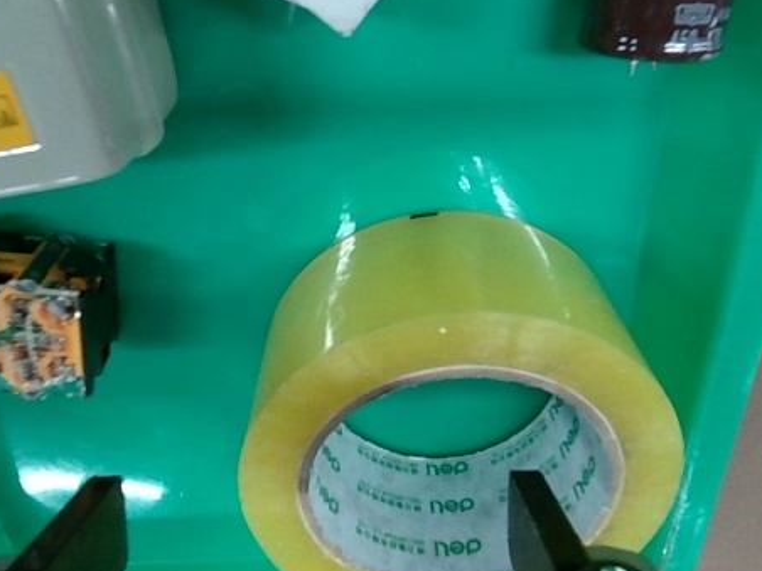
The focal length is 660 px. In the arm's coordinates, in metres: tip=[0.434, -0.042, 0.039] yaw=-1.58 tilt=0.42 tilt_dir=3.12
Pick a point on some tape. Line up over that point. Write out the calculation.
Tape: pixel (456, 420)
Going straight down, the gripper lands at: (319, 486)
Error right in the picture ≈ 0.041 m
Error up in the picture ≈ -0.025 m, after correcting for the viewing angle (in raw pixels, the point is above the landing spot)
Picture right, in the arm's axes = (cos(yaw), sin(yaw)) = (cos(-1.58), sin(-1.58)) = (-0.009, -1.000)
Picture up, in the arm's axes = (-sin(yaw), cos(yaw)) = (1.000, -0.009)
Move = error right * picture right + error up * picture up = 0.041 * (-0.009, -1.000) + (-0.025) * (1.000, -0.009) = (-0.025, -0.041) m
Target = tip + move = (0.434, -0.042) + (-0.025, -0.041) = (0.409, -0.083) m
Length of the move = sqrt((-0.025)^2 + (-0.041)^2) = 0.048 m
Lined up to begin with (within 0.02 m)? 0.048 >= 0.02, so no
